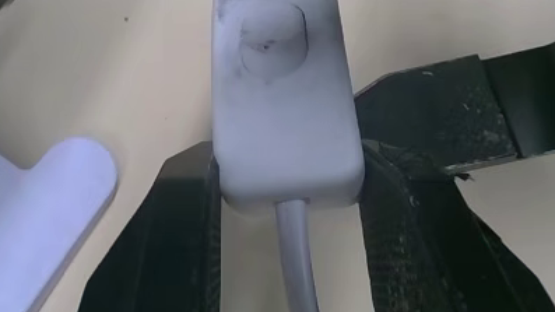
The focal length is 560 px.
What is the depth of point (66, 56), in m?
0.239
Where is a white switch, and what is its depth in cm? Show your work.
Position in the image: (278, 100)
Endpoints: (213, 81), (350, 81)
Span in pixels = 350 - 213 = 137 px
True span ≈ 2.3 cm
Distance = focal length × true span / span in pixels = 560 × 2.3 / 137 = 9.4 cm
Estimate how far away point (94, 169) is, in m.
0.188
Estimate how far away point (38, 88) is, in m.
0.228
